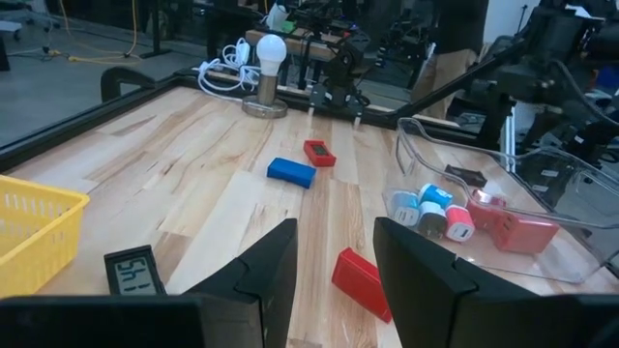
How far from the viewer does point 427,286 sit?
0.07 meters

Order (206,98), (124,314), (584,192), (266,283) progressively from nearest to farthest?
(124,314) < (266,283) < (584,192) < (206,98)

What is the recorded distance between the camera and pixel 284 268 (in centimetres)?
7.7

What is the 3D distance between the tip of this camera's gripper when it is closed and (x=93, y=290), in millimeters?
231

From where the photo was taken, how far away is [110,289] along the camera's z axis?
22.9 centimetres

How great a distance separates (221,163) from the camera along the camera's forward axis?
1.466 feet

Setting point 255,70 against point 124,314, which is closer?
point 124,314

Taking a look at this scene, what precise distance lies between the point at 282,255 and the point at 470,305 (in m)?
0.04

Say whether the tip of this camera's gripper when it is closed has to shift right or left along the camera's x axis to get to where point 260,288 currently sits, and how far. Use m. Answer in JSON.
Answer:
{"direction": "left", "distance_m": 0.020}

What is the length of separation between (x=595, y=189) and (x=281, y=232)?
491 millimetres

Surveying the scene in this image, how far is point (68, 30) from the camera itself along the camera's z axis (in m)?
4.55

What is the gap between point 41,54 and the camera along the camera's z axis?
3.59m

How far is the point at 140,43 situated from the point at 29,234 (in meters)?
5.68

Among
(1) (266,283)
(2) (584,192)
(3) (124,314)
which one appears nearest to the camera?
(3) (124,314)

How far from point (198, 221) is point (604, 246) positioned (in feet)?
1.47

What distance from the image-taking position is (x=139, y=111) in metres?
0.55

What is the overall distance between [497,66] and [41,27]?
5775 mm

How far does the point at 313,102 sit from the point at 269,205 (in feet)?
1.32

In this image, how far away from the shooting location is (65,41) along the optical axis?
4.16 metres

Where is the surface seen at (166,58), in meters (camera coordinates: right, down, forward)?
(-2.033, -1.659, 4.364)

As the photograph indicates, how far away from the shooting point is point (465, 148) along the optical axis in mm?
667

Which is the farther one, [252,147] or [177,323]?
[252,147]

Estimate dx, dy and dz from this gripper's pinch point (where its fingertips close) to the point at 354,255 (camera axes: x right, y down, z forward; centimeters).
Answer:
(2.8, 5.1, 17.0)

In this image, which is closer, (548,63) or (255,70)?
(548,63)

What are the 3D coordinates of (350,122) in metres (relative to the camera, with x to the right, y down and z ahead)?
(0.090, -0.126, 0.728)

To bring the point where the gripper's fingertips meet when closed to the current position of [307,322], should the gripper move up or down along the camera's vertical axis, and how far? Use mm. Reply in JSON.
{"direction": "down", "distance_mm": 98}

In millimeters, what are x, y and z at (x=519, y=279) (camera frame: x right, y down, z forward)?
(234, 116, 349)
